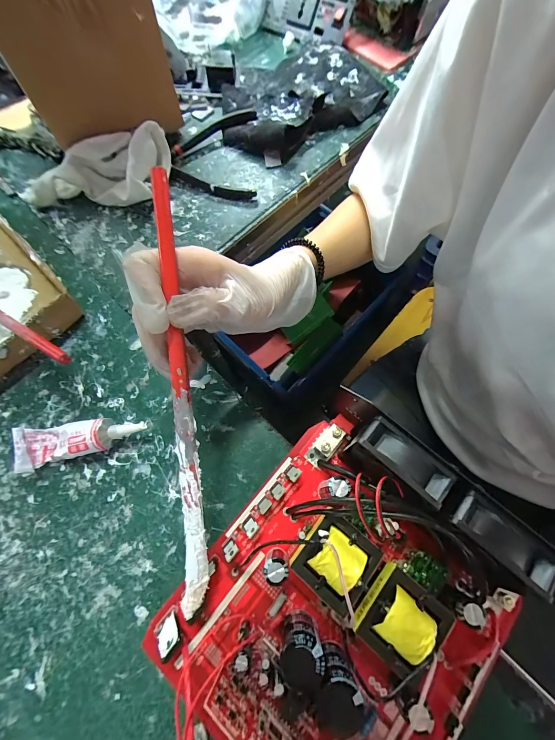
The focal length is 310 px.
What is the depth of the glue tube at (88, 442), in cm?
24.1
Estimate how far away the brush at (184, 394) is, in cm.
18.1
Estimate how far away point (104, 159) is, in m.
0.293
